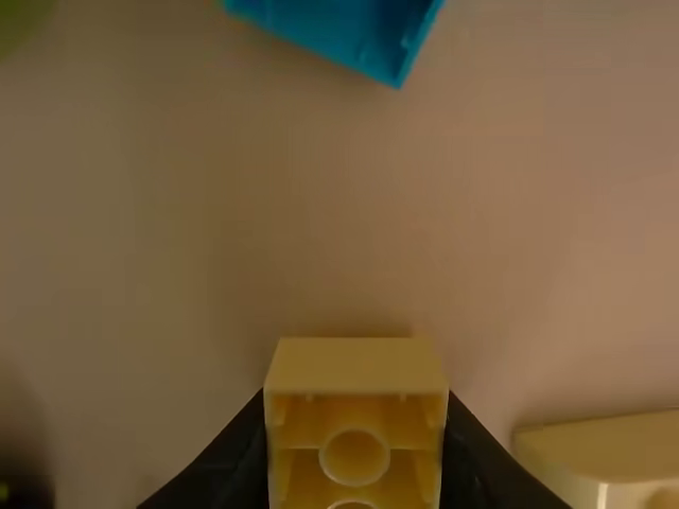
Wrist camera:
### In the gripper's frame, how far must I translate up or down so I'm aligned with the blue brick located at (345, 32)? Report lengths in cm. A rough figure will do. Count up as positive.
8

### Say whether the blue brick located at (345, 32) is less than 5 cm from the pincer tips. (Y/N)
N.

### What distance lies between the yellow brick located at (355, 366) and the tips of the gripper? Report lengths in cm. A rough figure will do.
2

